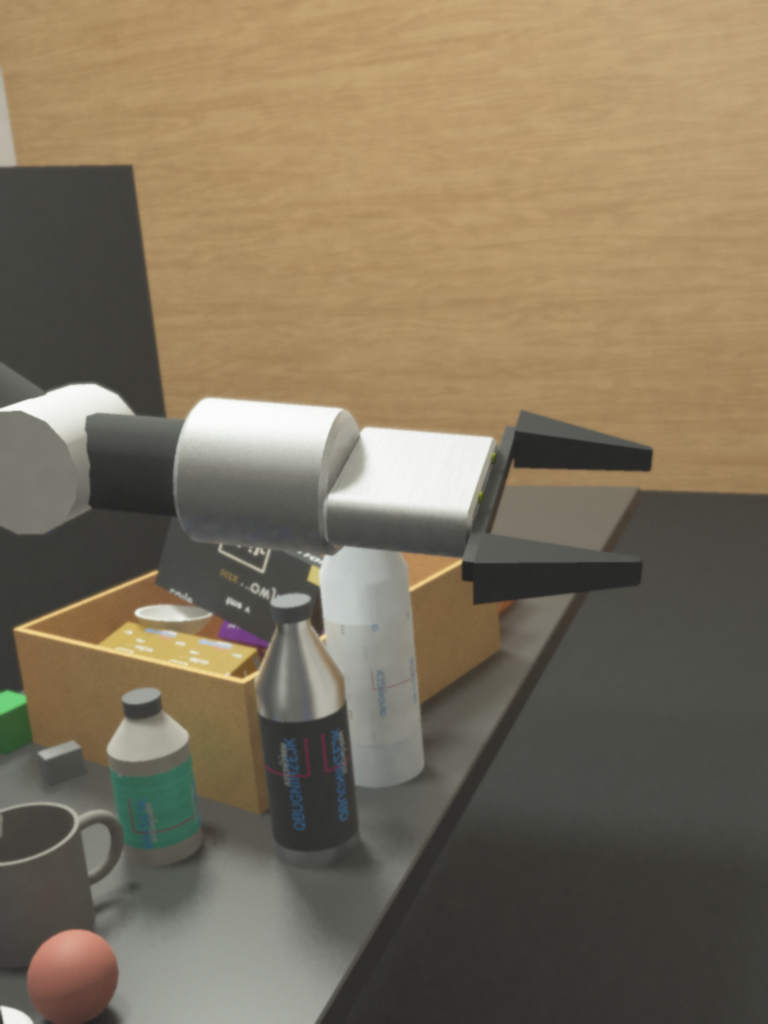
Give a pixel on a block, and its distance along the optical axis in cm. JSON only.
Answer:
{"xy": [61, 763], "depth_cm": 107.3}

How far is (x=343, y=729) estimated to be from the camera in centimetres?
89.2

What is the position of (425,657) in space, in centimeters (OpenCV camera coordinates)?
(4.1, 14.5, 117.4)

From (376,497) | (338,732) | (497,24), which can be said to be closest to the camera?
(376,497)

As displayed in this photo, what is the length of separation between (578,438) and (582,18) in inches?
158.28

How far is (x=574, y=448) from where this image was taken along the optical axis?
52.8 centimetres

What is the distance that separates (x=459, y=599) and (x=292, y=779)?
381mm

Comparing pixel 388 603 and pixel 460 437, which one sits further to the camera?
pixel 388 603

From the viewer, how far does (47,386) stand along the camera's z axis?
187.1cm

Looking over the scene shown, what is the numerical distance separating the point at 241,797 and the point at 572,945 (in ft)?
3.480

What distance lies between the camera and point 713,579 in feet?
11.325

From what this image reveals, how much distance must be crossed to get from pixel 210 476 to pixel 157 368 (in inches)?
68.22

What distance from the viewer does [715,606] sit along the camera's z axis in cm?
324.0

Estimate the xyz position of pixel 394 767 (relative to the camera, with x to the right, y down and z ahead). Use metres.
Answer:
(0.009, 0.221, 1.014)

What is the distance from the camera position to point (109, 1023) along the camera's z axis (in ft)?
2.456

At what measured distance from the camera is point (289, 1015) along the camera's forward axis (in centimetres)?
74.1

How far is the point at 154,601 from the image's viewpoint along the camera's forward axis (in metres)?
1.271

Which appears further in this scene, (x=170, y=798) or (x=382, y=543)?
(x=170, y=798)
